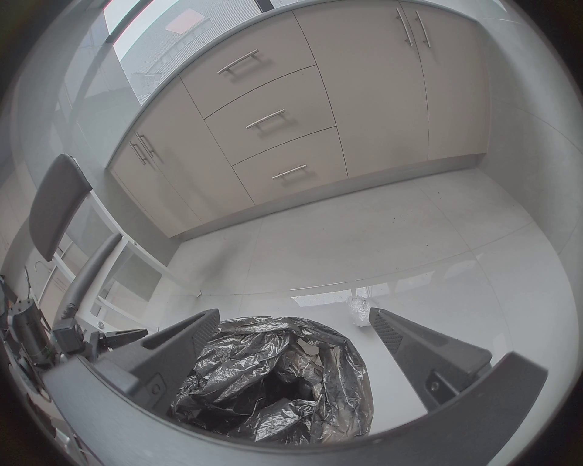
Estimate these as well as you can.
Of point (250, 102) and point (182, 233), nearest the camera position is point (250, 102).
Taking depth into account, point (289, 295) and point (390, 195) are 60.2 centimetres apart.
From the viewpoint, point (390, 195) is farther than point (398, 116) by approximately 20.3 centimetres.
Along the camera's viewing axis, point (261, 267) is 62.4 centimetres out.
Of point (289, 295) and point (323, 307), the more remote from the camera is point (289, 295).
